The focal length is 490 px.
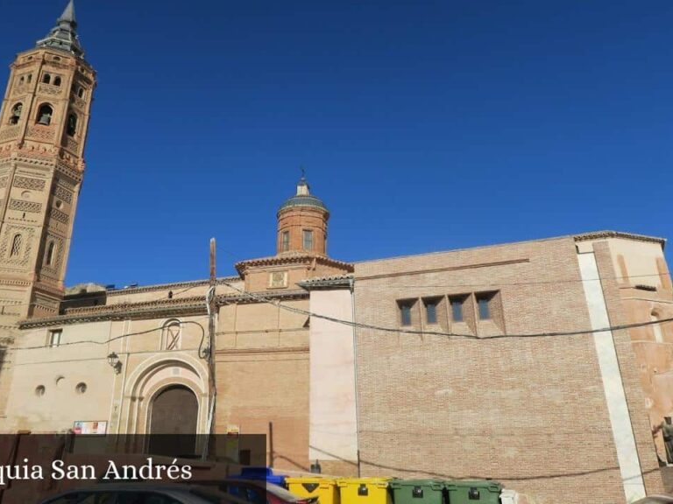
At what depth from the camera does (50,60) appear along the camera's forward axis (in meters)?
30.0

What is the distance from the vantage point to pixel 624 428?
532 inches

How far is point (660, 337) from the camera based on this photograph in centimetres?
1623

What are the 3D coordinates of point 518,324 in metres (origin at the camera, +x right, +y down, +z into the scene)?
(5.40, 2.17, 15.30)

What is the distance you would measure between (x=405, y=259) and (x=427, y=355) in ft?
11.1

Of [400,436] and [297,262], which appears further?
[297,262]

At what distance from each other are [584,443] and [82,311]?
2431 cm

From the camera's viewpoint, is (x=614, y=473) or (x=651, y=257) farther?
(x=651, y=257)

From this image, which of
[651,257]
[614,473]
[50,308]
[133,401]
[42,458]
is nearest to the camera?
[42,458]

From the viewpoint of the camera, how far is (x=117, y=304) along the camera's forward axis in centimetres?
2661

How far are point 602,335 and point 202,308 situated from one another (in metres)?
14.4

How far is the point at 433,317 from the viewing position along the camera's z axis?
1649 cm

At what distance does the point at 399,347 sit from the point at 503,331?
3.19 metres

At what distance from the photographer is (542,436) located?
45.8 feet

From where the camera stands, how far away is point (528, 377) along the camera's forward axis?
48.0ft

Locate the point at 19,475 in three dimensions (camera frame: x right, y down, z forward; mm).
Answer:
(-6530, 4624, 9638)

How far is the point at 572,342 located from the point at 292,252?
726 inches

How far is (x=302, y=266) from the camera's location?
27.3 meters

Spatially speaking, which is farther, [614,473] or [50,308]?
[50,308]

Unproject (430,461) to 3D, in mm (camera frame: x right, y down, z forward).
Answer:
(2700, 6106, 14615)

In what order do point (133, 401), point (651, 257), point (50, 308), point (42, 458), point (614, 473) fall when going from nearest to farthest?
point (42, 458) → point (614, 473) → point (651, 257) → point (133, 401) → point (50, 308)

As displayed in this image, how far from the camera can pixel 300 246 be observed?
31.0 m

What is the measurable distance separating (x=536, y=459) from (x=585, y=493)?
1277 mm
